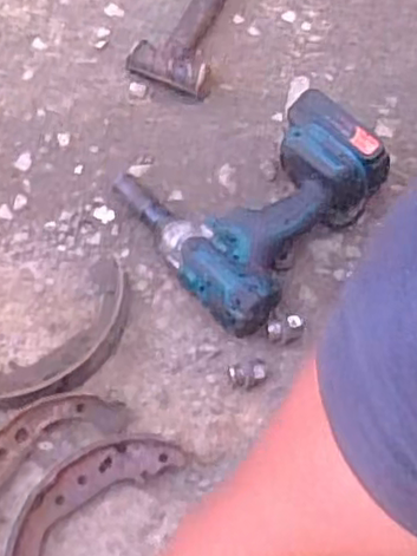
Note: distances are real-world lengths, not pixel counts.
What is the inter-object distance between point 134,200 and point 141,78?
0.510 feet

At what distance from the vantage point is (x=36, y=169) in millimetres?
831

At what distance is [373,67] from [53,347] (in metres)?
0.464

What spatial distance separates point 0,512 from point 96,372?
13.7cm

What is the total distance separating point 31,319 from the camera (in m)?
0.755

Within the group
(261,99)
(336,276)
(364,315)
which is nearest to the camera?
(364,315)

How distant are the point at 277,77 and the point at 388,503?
2.239 ft

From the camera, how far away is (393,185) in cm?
77.0

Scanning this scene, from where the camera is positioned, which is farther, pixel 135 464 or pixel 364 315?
pixel 135 464

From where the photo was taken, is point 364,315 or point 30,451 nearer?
point 364,315

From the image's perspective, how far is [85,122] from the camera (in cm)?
84.2

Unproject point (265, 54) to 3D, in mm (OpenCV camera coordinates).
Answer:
(66, -260, 845)

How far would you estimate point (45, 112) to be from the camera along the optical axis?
0.850m

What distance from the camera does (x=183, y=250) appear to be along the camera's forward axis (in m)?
0.705

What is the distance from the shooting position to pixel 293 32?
0.856 metres

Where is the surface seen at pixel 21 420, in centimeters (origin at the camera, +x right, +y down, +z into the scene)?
(-15.9, 12.2, 69.3)

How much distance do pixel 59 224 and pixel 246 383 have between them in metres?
0.261

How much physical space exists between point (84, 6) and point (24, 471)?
0.534 metres

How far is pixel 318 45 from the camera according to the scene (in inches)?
33.25

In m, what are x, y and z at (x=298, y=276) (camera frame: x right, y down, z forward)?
(0.090, -0.002, 0.740)

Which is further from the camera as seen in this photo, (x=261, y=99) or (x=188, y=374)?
(x=261, y=99)

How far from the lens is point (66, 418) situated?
702 mm

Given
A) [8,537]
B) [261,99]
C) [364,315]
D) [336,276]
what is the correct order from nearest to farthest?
[364,315] < [8,537] < [336,276] < [261,99]
